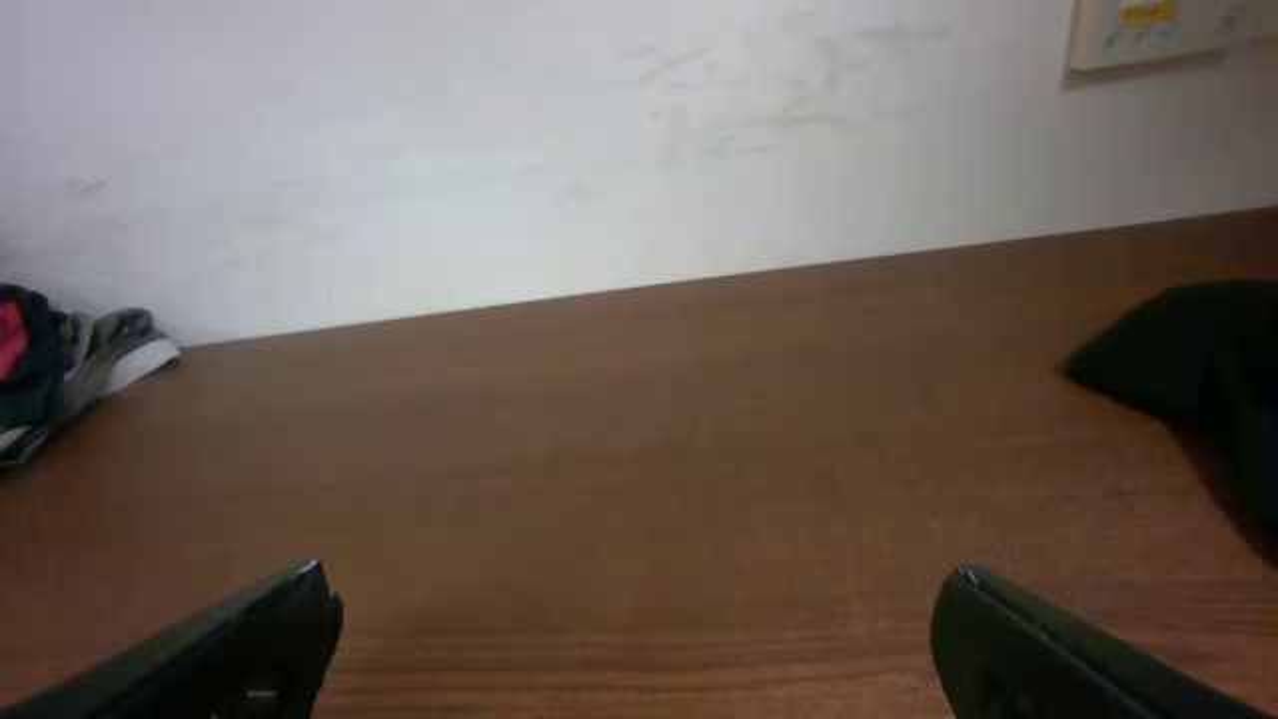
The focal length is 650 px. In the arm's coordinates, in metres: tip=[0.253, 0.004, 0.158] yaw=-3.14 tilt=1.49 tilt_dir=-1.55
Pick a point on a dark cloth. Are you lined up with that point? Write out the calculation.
Dark cloth: at (1183, 360)
Spot straight below the gripper: below the image
Error right in the image ≈ 0.298 m
Error up in the image ≈ 0.265 m
Image right, in the arm's axes = (cos(yaw), sin(yaw)) = (cos(-3.14), sin(-3.14)) = (-1.000, -0.002)
Image up, in the arm's axes = (-sin(yaw), cos(yaw)) = (0.002, -1.000)
Move = error right × image right + error up × image up = 0.298 × (-1.000, -0.002) + 0.265 × (0.002, -1.000) = (-0.297, -0.266) m
Target = tip + move = (0.253, 0.004) + (-0.297, -0.266) = (-0.044, -0.262) m
Distance to move = √((-0.297)² + (-0.266)²) = 0.399 m
Lined up (within 0.02 m)? 0.399 ≥ 0.02, so no
